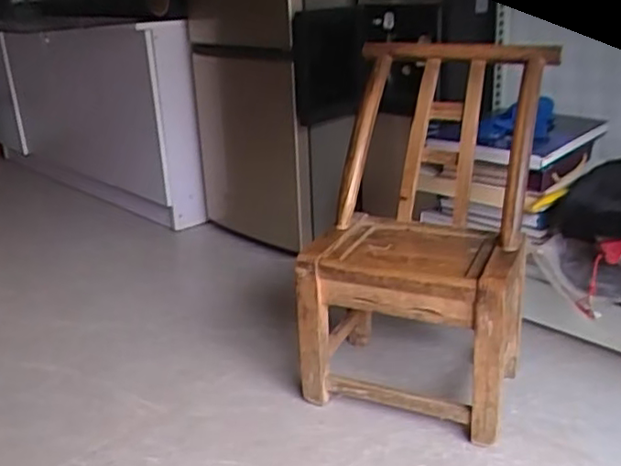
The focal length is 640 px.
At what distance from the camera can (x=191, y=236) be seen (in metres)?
2.27

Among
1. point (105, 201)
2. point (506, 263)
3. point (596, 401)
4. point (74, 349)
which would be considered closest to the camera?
point (506, 263)

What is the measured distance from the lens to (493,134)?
4.497 feet

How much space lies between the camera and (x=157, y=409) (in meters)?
1.35

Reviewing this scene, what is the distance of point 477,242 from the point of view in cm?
120.6

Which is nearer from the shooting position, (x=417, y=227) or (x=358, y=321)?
(x=417, y=227)

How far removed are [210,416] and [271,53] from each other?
2.731 feet

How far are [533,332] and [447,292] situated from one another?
0.50 meters

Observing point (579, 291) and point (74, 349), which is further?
point (74, 349)

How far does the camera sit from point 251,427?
125.5cm

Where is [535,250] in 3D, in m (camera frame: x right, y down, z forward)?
(0.463, 0.037, 1.324)

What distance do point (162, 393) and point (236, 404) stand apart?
17.4 centimetres

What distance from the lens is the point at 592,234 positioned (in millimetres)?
1233

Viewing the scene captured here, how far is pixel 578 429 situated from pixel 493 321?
0.993ft

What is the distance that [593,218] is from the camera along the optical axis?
1.22m

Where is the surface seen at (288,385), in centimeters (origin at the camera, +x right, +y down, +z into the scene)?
(-4.8, 32.4, 136.9)

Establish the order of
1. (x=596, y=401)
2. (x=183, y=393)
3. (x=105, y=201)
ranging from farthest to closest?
(x=105, y=201)
(x=183, y=393)
(x=596, y=401)

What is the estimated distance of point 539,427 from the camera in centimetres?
117.5

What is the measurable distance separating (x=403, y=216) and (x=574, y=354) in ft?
1.64

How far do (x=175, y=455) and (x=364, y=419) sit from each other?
1.194 feet

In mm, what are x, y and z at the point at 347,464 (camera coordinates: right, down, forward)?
(66, 414, 1151)

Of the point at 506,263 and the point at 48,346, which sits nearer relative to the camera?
the point at 506,263

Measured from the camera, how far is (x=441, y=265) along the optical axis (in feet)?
3.73
